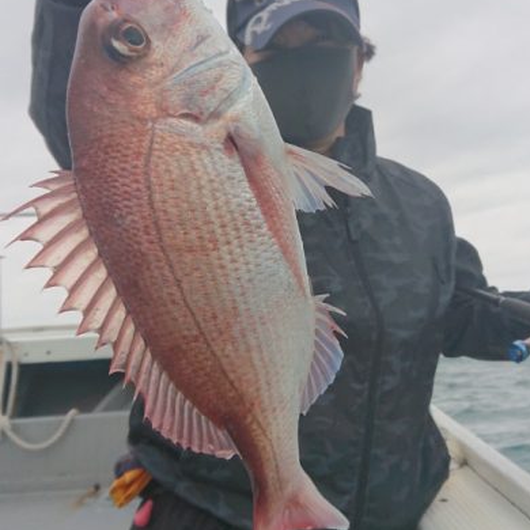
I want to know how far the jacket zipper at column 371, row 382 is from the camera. 43.0 in
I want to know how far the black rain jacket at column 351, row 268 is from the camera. 44.3 in
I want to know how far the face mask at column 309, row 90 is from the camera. 45.4 in
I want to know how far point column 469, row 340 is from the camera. 52.8 in
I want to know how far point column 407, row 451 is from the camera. 44.3 in
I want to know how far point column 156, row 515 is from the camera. 43.3 in
